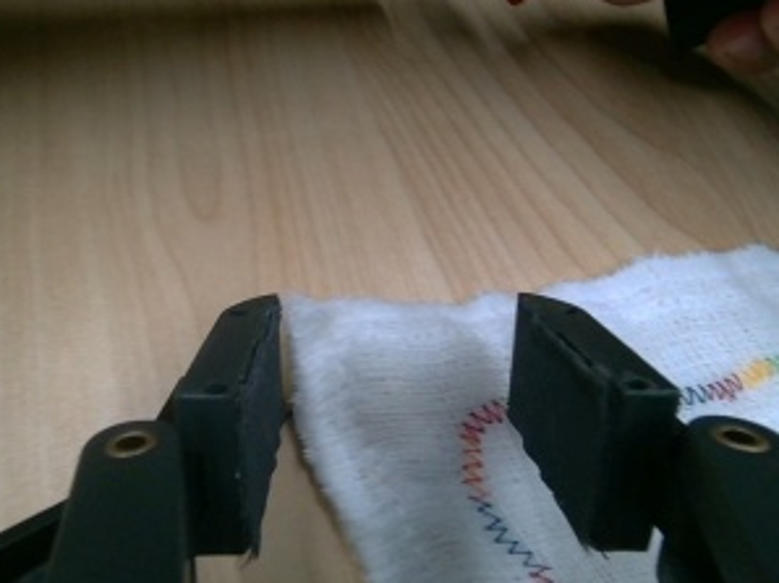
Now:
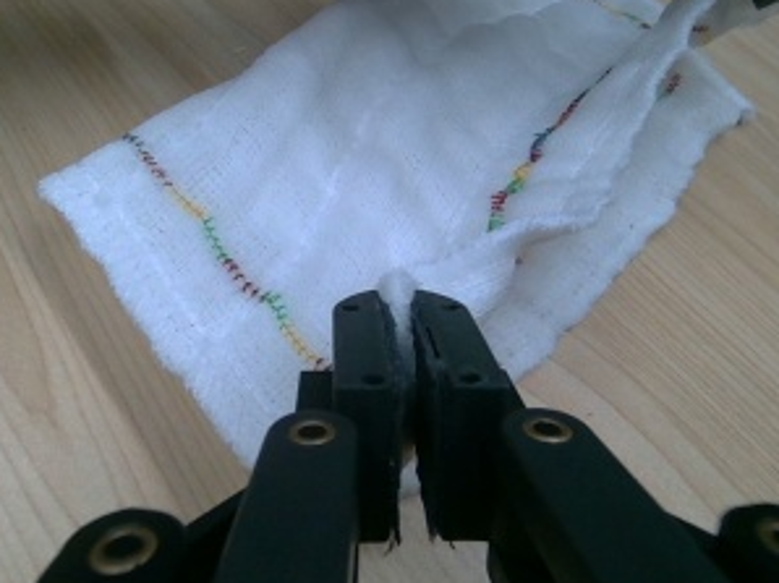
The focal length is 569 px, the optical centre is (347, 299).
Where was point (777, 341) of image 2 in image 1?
out of view
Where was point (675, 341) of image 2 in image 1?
out of view
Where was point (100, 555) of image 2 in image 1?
on the gripper
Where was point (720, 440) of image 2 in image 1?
out of view
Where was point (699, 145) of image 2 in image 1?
out of view
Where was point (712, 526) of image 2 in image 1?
out of view
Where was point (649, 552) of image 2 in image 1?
on the gripper
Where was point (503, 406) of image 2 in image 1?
on the gripper
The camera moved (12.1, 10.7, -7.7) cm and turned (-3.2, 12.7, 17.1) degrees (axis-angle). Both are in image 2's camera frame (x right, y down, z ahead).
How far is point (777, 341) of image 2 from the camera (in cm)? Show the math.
Match in image 1: out of view, so can't triangulate
Depth by eye ≈ 18.7 cm
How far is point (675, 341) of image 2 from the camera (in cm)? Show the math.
Match in image 1: out of view, so can't triangulate
Depth by eye ≈ 18.0 cm
